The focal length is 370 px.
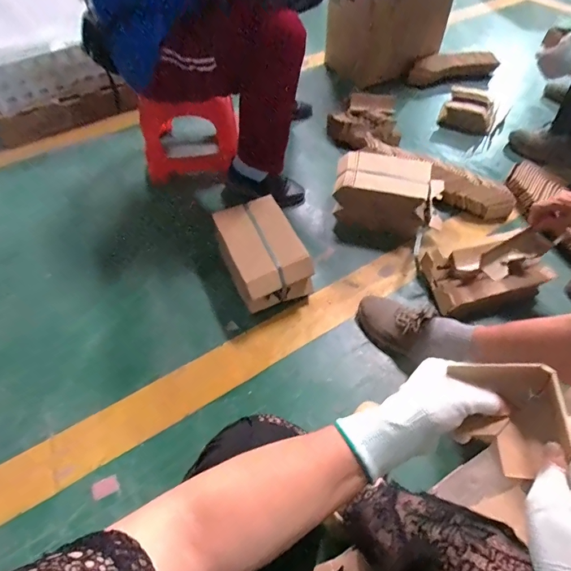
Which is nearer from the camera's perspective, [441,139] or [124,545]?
[124,545]

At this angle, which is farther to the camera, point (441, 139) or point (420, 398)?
point (441, 139)

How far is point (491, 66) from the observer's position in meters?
1.633

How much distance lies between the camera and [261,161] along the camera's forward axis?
1.062 meters

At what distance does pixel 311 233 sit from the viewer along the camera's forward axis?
1105 mm

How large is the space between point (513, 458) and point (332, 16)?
1624mm

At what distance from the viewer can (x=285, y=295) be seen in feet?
2.894

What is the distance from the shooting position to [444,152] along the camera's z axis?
130.9 cm

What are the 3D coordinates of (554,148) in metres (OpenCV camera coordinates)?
(0.912, -0.465, 1.267)

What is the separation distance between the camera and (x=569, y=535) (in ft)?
0.804

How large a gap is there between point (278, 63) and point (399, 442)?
2.804 feet

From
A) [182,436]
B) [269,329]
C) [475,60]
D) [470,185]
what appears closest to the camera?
[182,436]

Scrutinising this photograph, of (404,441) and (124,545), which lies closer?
(124,545)

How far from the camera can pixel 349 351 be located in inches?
33.41

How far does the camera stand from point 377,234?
1.054m

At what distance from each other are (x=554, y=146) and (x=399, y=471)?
1201 millimetres

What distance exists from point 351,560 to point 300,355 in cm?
40.1

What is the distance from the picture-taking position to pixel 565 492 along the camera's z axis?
261 millimetres

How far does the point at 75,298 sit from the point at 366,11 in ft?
4.634

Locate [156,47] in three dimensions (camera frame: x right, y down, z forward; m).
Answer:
(-0.284, -0.524, 0.824)

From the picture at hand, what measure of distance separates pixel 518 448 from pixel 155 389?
2.185 feet

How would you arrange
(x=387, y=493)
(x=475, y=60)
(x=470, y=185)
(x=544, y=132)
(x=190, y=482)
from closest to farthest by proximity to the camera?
1. (x=190, y=482)
2. (x=387, y=493)
3. (x=470, y=185)
4. (x=544, y=132)
5. (x=475, y=60)

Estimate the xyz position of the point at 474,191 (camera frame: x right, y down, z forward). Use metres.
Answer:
(0.546, -0.272, 1.078)
